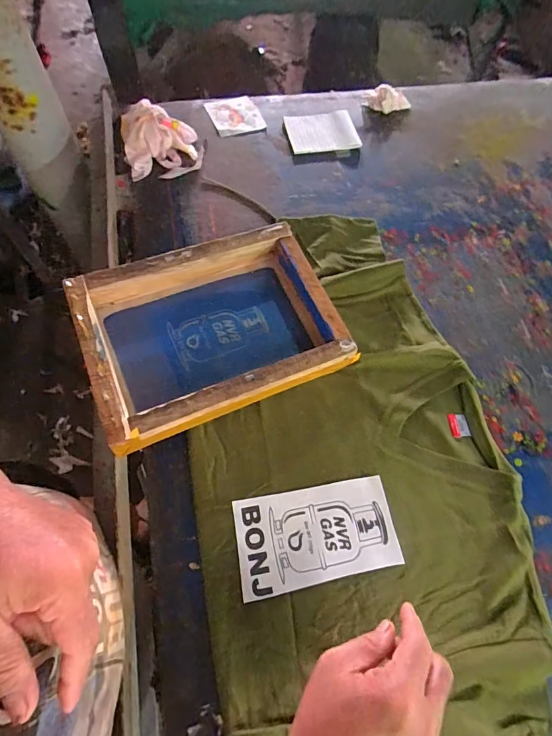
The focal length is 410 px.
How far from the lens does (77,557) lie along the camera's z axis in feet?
0.849

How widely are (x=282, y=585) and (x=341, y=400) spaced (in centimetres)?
22.0

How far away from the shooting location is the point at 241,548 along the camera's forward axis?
44.0 centimetres

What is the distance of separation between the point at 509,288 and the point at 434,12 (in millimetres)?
1151

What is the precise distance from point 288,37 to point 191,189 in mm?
2181

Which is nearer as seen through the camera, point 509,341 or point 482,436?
point 482,436

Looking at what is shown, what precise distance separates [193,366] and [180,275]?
125 millimetres

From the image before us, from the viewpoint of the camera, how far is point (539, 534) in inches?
18.15

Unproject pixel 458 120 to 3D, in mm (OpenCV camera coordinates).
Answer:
(356, -484, 791)

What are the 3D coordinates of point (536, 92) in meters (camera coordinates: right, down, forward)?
(0.538, -0.568, 0.837)

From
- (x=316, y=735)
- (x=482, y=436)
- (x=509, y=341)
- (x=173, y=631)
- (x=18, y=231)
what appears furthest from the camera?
(x=18, y=231)

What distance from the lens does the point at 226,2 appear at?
1034mm

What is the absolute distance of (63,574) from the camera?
0.248m

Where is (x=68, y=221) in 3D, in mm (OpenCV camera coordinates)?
(-411, -290, 802)

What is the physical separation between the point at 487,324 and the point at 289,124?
48.8 cm

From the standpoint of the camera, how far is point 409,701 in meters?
0.278

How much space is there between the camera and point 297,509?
1.501ft

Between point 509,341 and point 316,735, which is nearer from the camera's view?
point 316,735

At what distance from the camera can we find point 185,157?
681 mm

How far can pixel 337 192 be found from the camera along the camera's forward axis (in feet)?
2.246

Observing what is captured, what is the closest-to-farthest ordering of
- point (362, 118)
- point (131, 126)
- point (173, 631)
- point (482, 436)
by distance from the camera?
point (173, 631) < point (482, 436) < point (131, 126) < point (362, 118)

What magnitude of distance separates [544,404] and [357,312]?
0.271 meters

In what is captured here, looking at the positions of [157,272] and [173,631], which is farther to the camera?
[157,272]
